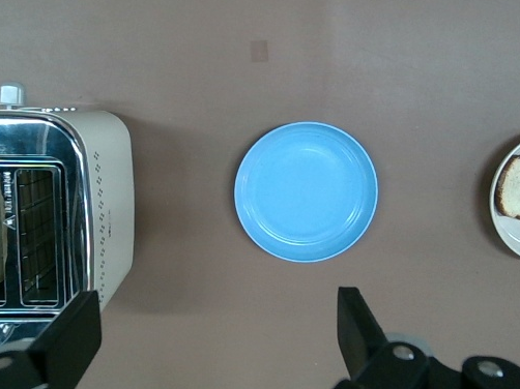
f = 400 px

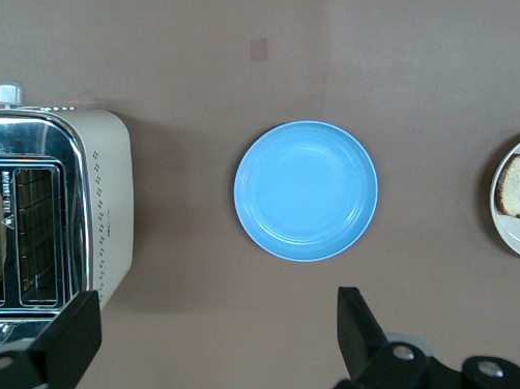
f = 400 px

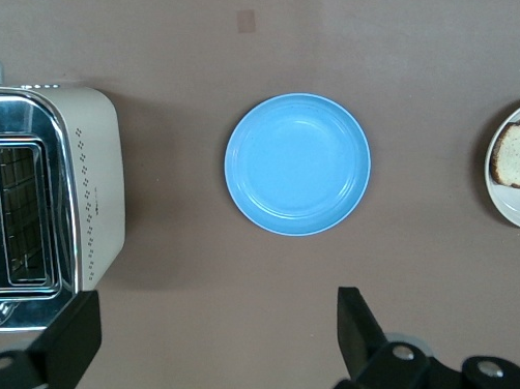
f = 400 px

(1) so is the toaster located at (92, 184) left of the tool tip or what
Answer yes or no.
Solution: Yes.
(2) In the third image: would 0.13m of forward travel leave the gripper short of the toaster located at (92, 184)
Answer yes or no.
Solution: Yes.
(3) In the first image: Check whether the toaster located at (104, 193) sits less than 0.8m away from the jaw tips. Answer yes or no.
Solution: Yes.
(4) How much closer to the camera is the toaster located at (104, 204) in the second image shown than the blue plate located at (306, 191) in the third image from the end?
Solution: 0.136m.
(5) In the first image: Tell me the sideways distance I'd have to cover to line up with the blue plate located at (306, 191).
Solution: 0.094m to the right.
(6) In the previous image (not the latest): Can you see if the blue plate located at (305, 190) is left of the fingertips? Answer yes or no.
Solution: No.
